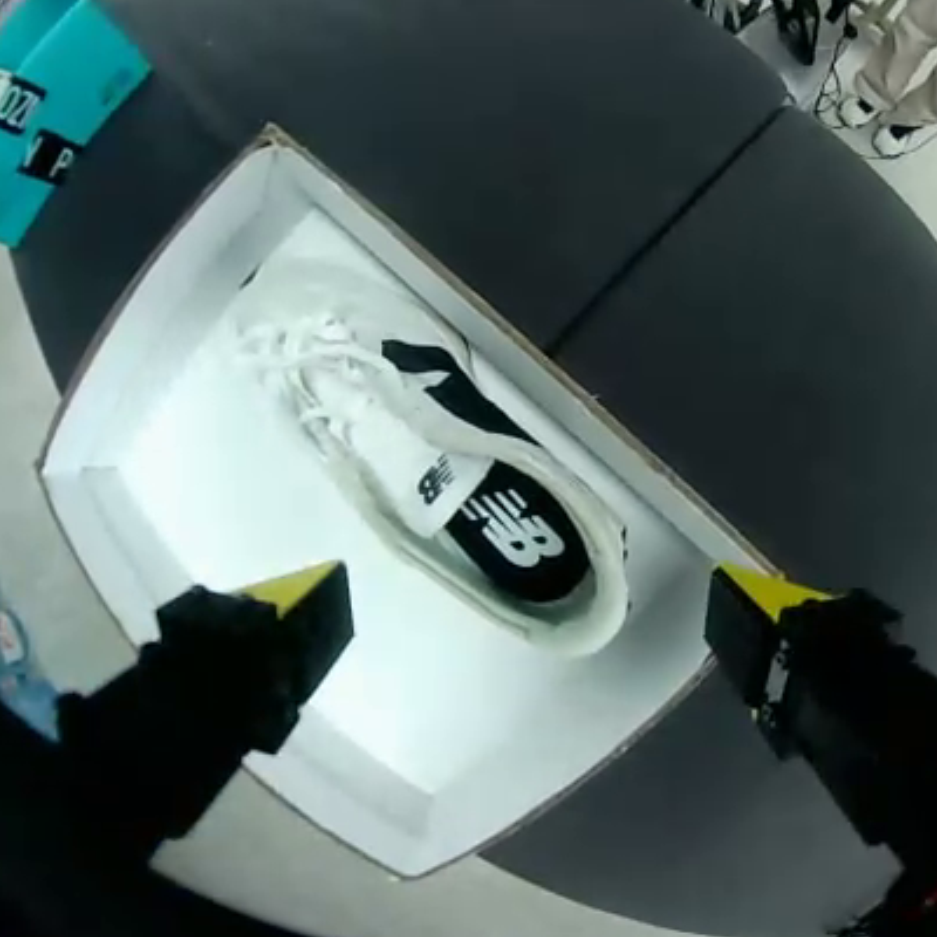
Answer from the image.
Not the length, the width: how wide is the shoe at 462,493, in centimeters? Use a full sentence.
To grasp the shoe at 462,493, the gripper must open about 8.5 cm.
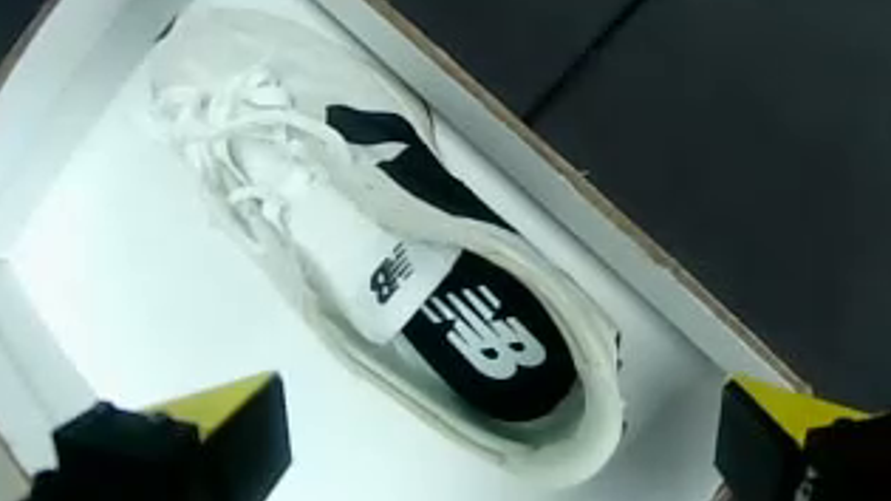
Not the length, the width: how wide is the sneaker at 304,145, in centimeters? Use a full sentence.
To grasp the sneaker at 304,145, the gripper must open about 8.3 cm.
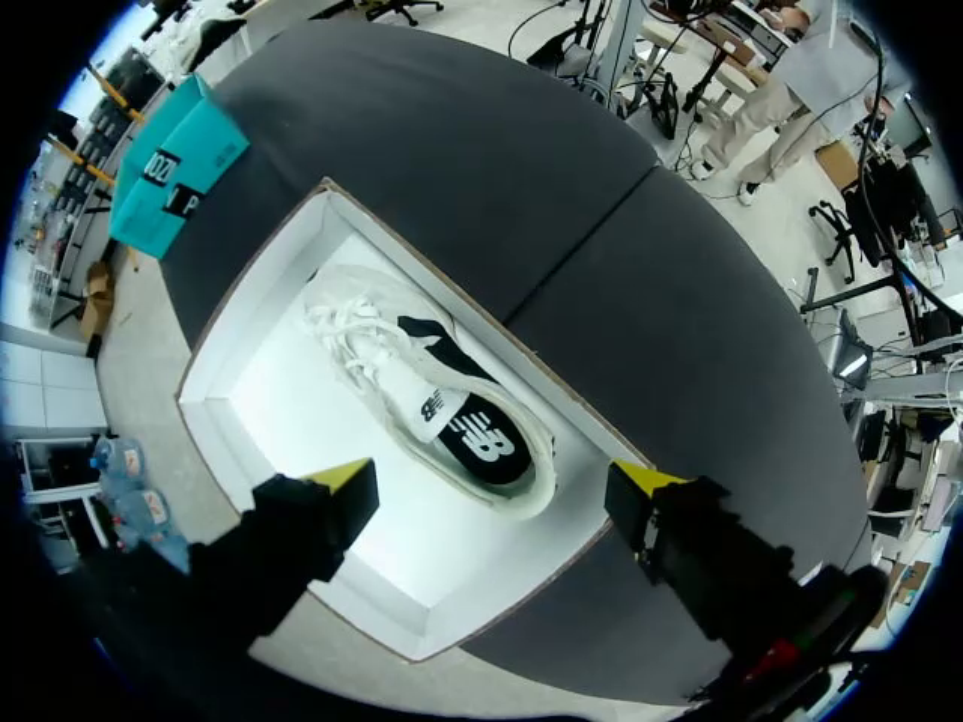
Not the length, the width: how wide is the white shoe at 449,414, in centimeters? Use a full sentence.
To grasp the white shoe at 449,414, the gripper must open about 8.3 cm.
